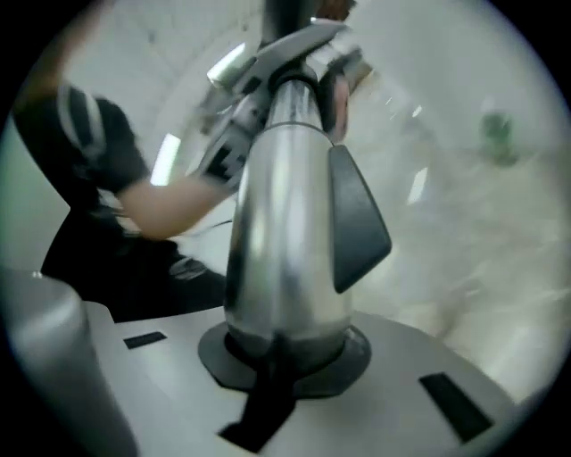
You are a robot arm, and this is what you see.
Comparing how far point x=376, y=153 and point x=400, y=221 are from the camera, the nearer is point x=400, y=221.
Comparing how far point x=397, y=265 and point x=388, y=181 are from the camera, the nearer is point x=397, y=265.
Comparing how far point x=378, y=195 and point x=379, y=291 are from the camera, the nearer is point x=379, y=291.
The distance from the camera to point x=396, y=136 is 59.9 cm.
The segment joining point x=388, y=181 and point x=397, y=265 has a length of 42.9 cm.
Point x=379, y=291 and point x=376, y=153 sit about 84.9 cm from each other.
